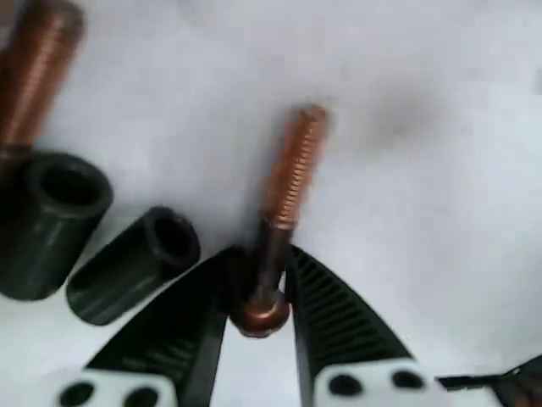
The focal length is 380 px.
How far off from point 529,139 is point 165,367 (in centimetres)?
10.8

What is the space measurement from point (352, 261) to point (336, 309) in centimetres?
3.1

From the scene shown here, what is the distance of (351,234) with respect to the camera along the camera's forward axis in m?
0.117

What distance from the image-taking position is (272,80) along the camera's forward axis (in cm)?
7.9

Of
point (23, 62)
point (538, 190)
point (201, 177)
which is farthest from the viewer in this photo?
point (538, 190)

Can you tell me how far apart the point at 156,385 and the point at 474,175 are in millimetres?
97

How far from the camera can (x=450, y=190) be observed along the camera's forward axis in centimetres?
11.1

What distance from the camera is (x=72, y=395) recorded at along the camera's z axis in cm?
7.3

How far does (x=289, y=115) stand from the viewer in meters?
0.087

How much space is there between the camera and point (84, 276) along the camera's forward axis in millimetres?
100

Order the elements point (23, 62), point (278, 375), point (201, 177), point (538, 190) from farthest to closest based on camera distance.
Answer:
point (278, 375)
point (538, 190)
point (201, 177)
point (23, 62)

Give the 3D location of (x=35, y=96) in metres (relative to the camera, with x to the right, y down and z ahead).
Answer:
(-0.045, -0.020, 0.073)

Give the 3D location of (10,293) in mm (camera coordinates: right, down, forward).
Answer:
(-61, 21, 90)

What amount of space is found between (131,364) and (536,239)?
136 millimetres

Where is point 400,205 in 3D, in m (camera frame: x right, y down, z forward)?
(0.038, 0.001, 0.113)

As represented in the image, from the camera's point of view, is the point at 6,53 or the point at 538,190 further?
the point at 538,190

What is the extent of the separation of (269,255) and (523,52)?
7.8 cm

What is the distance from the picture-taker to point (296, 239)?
0.378ft

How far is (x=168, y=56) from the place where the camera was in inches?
2.90

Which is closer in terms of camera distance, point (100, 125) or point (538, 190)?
point (100, 125)

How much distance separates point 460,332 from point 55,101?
0.183 metres

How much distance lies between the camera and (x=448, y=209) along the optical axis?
116 millimetres

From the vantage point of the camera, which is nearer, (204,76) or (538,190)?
(204,76)
